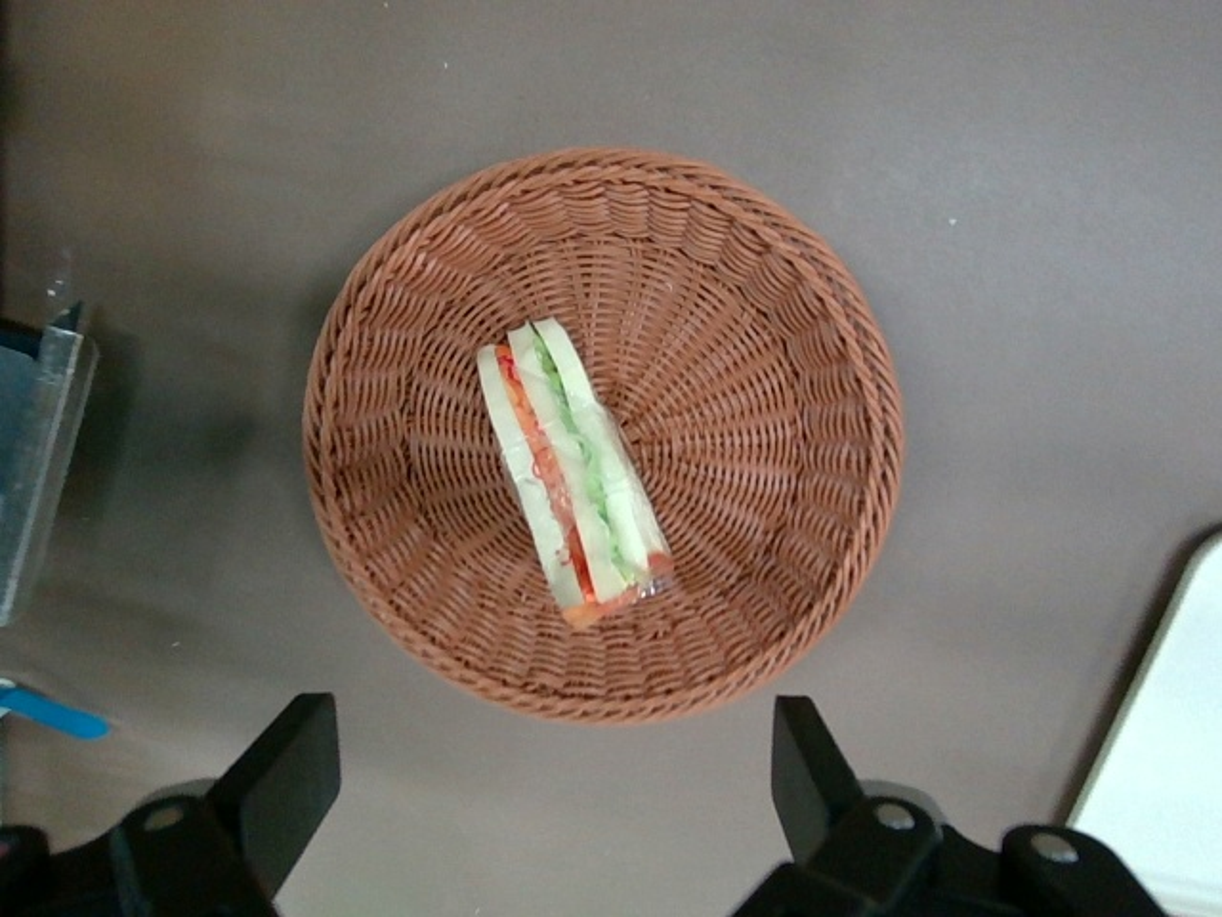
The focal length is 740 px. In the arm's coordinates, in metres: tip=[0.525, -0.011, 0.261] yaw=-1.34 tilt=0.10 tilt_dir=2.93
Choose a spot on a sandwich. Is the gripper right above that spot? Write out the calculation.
Sandwich: pixel (569, 476)
Going straight down, the gripper lands at: (602, 494)
Error right in the image ~ -0.014 m
Error up in the image ~ 0.006 m
Image right, in the arm's axes = (cos(yaw), sin(yaw)) = (cos(-1.34), sin(-1.34)) = (0.229, -0.973)
Image up, in the arm's axes = (-sin(yaw), cos(yaw)) = (0.973, 0.229)
Move = error right * image right + error up * image up = -0.014 * (0.229, -0.973) + 0.006 * (0.973, 0.229) = (0.003, 0.015) m
Target = tip + move = (0.525, -0.011) + (0.003, 0.015) = (0.528, 0.004) m
Length of the move = sqrt(0.003**2 + 0.015**2) = 0.015 m
Lined up (within 0.02 m)? 0.015 < 0.02, so yes
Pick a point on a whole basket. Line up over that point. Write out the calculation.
Whole basket: pixel (764, 383)
Going straight down, the gripper lands at: (602, 494)
Error right in the image ~ 0.080 m
Error up in the image ~ 0.036 m
Image right, in the arm's axes = (cos(yaw), sin(yaw)) = (cos(-1.34), sin(-1.34)) = (0.229, -0.973)
Image up, in the arm's axes = (-sin(yaw), cos(yaw)) = (0.973, 0.229)
Move = error right * image right + error up * image up = 0.080 * (0.229, -0.973) + 0.036 * (0.973, 0.229) = (0.053, -0.070) m
Target = tip + move = (0.525, -0.011) + (0.053, -0.070) = (0.578, -0.081) m
Length of the move = sqrt(0.053**2 + (-0.070)**2) = 0.088 m
Already lined up (within 0.02 m)? 0.088 >= 0.02, so no
